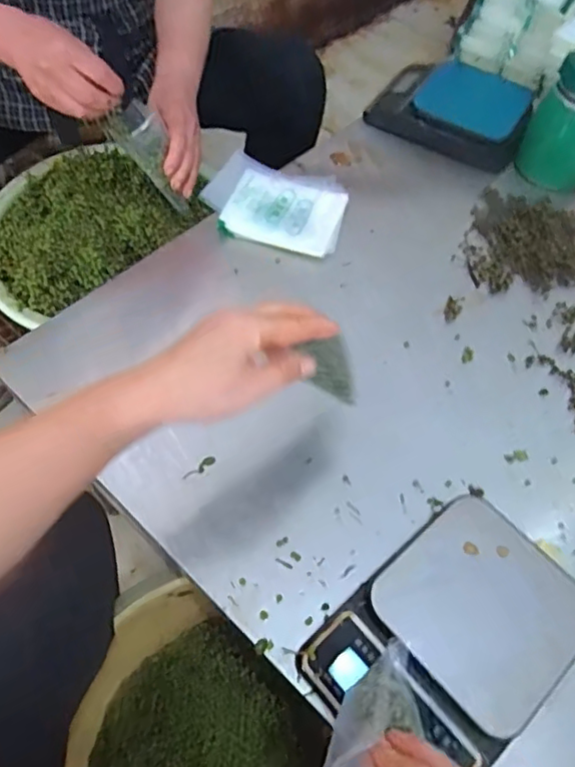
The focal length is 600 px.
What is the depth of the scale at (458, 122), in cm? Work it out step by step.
Edges: (386, 85), (521, 139)
Real size ≈ 22.1 cm
Size in pixels = sqrt((521 - 386)^2 + (139 - 85)^2) = 145 px
Distance from the camera = focal length * real size / size in pixels = 600 * 22.1 / 145 = 91.4 cm
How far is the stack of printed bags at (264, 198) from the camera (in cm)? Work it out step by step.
Edges: (204, 188), (340, 229)
Real size ≈ 18.8 cm
Size in pixels = sqrt((340 - 204)^2 + (229 - 188)^2) = 142 px
Distance from the camera = focal length * real size / size in pixels = 600 * 18.8 / 142 = 79.4 cm
